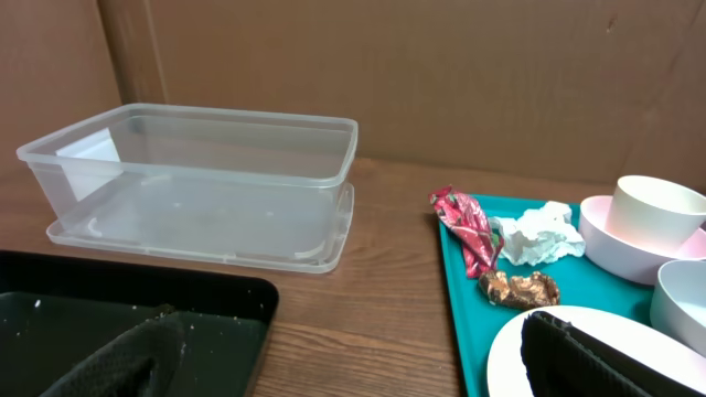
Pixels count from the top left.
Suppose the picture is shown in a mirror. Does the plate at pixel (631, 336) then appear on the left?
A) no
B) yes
B)
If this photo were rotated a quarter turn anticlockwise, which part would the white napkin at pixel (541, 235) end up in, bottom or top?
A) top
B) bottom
A)
